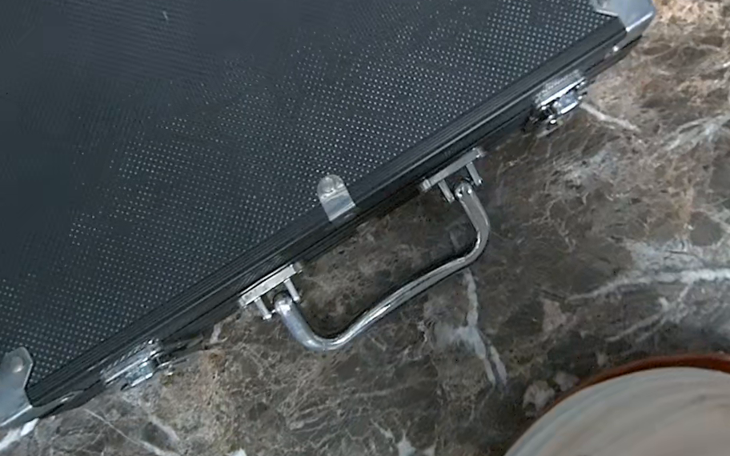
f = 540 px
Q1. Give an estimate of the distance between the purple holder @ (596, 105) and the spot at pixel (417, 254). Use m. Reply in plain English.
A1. I'd need a view that shows the purple holder, and this one doesn't.

Q2. What's the 3D distance the spot at pixel (398, 366) to the black case @ (209, 52)? Use m. Reply in plain English.
A2. 0.155 m or so.

